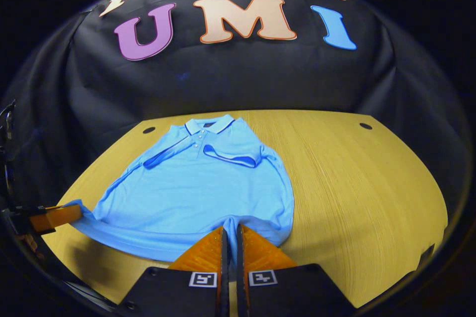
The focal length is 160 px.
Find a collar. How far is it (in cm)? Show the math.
Location: (222, 121)
Endpoints: (186, 128), (232, 122)
Size in pixels = √((232 − 186)² + (128 − 122)²) = 46 px
Actual size ≈ 14.7 cm
Depth = focal length × actual size ÷ size in pixels = 160 × 14.7 ÷ 46 = 51.1 cm
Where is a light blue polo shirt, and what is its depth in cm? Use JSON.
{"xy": [207, 181], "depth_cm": 29.4}
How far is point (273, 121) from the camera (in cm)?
48.9
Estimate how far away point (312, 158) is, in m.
0.313
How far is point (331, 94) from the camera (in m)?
0.523
